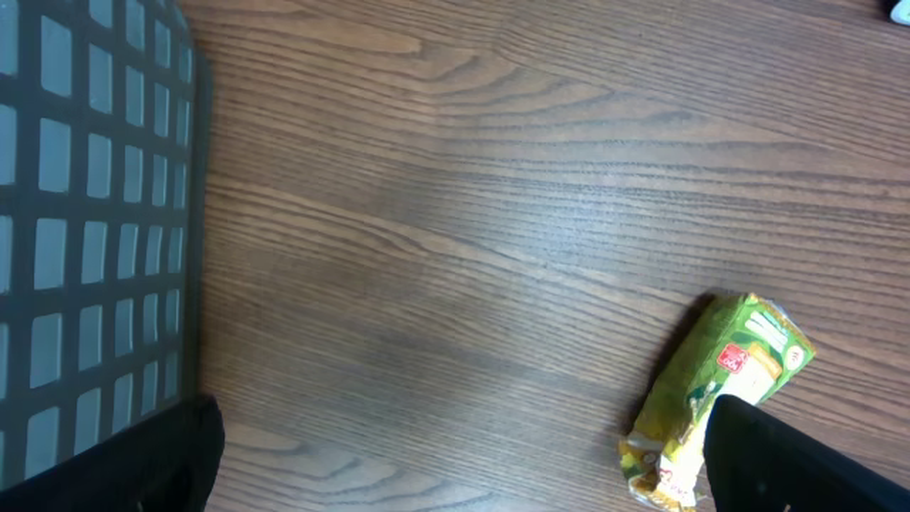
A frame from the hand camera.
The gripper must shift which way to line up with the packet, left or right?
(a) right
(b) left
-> a
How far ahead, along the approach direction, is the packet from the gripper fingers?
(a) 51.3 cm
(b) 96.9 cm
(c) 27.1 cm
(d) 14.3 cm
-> d
